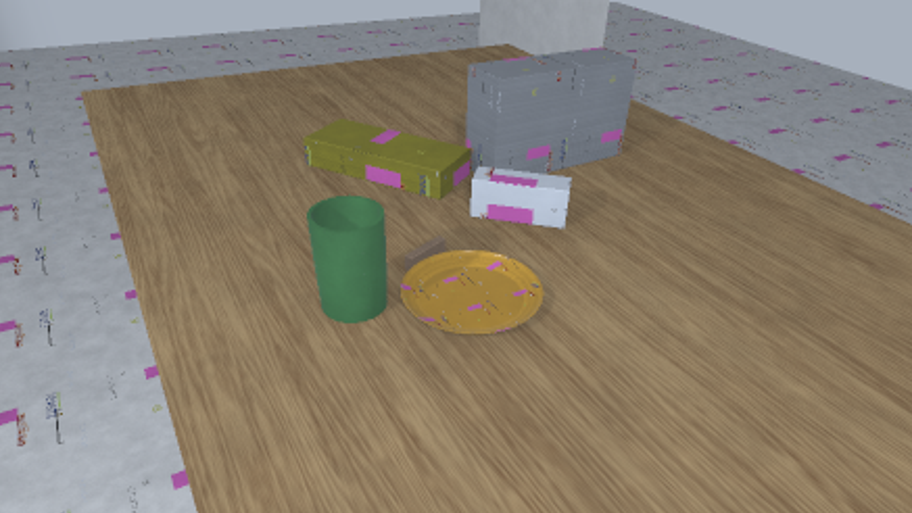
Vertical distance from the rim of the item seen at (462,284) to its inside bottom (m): 0.009
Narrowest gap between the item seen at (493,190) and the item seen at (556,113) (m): 0.050
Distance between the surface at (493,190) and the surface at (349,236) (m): 0.247
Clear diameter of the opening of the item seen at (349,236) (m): 0.059
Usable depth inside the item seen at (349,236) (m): 0.091
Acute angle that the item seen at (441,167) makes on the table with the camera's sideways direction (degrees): 27
